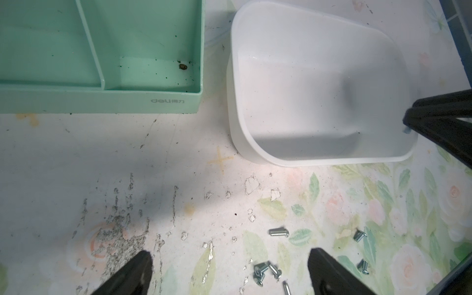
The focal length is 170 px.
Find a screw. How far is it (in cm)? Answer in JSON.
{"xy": [276, 231], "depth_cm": 20.6}
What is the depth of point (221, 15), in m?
0.227
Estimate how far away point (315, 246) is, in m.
0.224
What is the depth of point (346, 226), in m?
0.244
